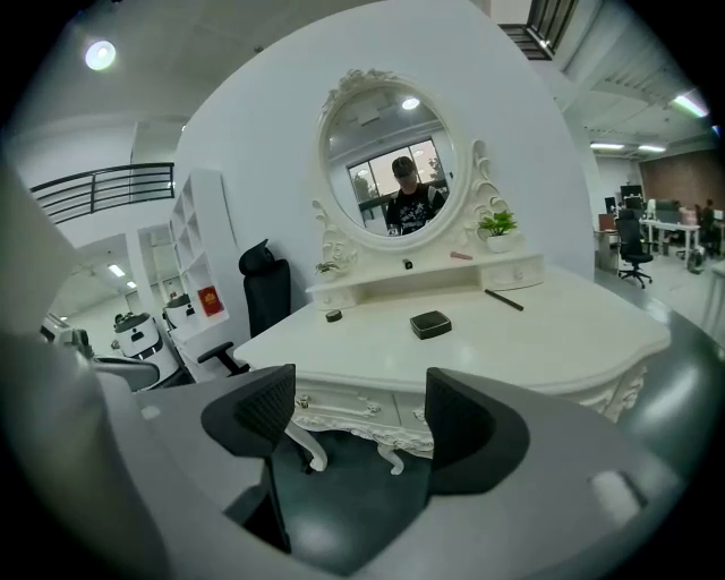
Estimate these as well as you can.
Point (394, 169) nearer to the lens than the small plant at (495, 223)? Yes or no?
no
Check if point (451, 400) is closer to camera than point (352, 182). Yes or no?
yes
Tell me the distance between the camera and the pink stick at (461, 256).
42.1 centimetres
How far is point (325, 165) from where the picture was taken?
58.3 centimetres
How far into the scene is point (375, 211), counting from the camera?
59.3 centimetres
